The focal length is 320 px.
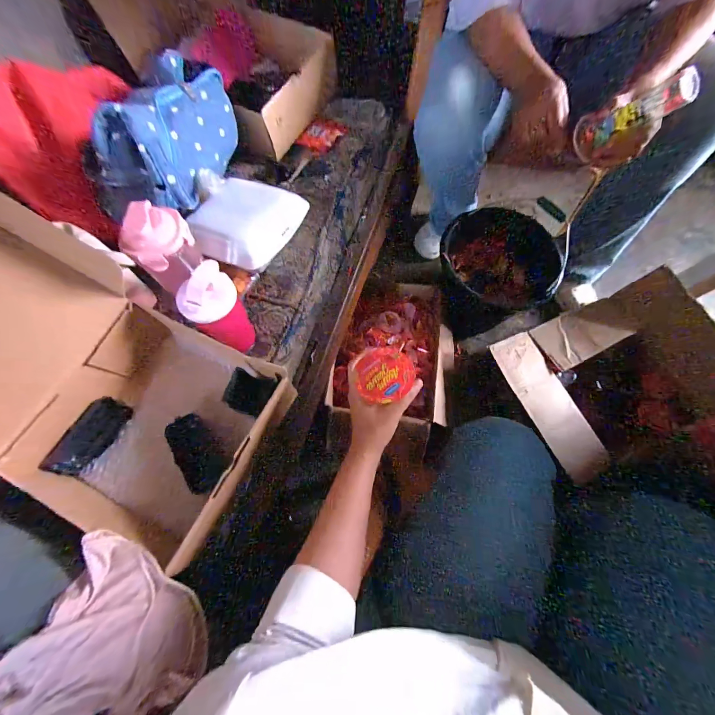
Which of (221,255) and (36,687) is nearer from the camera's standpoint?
(36,687)

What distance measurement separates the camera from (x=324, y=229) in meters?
0.593

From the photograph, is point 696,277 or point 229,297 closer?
point 229,297

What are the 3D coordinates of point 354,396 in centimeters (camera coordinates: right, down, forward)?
(-0.4, 4.7, 37.9)

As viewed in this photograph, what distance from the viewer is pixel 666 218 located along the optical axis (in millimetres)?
1057

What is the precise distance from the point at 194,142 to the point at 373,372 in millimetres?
526

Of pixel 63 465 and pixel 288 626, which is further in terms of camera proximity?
pixel 63 465

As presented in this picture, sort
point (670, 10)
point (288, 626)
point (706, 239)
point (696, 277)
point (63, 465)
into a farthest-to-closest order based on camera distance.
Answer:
point (706, 239) > point (696, 277) > point (670, 10) > point (63, 465) > point (288, 626)

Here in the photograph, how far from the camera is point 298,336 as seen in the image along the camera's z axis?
1.827ft

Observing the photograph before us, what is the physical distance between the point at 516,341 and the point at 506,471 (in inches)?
11.76

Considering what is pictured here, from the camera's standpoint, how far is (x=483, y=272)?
0.849 metres

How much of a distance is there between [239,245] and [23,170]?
39.8 cm

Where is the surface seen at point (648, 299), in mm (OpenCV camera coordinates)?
(639, -126, 694)

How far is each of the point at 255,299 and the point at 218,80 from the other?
40.5 centimetres

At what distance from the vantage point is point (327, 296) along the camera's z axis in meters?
0.606

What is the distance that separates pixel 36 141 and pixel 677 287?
1266 mm

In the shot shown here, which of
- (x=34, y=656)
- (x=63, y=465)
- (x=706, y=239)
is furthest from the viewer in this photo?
(x=706, y=239)

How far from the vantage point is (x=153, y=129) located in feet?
1.505

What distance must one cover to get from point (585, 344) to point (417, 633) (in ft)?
2.373

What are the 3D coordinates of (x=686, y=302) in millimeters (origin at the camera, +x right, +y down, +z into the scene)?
(687, -115, 661)

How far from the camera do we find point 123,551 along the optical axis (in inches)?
13.38

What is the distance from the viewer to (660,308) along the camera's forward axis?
0.680 m

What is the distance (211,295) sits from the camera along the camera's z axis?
0.422 m
